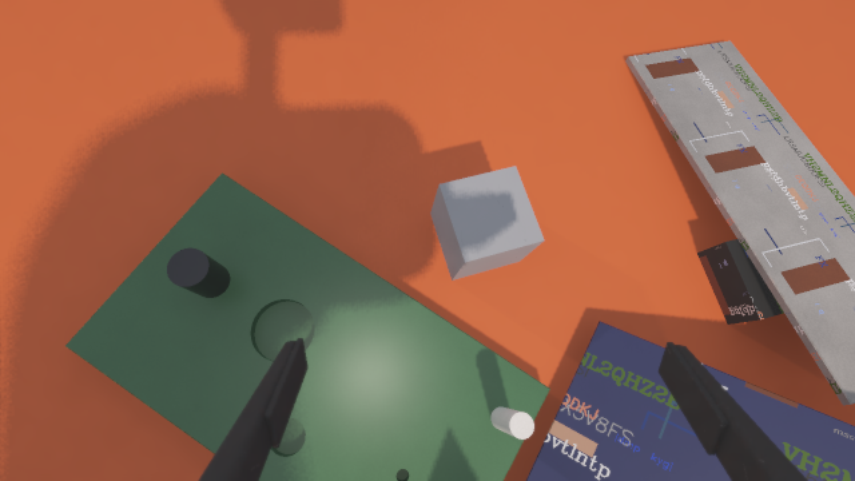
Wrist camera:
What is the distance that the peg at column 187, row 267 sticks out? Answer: about 2.4 centimeters
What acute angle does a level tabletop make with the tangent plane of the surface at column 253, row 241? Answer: about 0°
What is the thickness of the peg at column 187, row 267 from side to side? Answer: about 1.5 centimeters
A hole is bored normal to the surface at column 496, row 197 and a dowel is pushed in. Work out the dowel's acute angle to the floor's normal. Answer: about 0°
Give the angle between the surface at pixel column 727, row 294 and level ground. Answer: about 90°
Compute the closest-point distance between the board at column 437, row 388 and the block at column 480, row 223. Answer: about 1.9 centimeters
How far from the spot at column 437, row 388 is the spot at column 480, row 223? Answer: about 6.9 centimeters
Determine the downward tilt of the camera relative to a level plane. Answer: about 72°
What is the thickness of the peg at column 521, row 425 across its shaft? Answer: about 0.9 centimeters
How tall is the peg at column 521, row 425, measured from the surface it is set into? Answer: about 2.8 centimeters
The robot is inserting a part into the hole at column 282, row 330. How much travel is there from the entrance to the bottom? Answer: about 0.6 centimeters
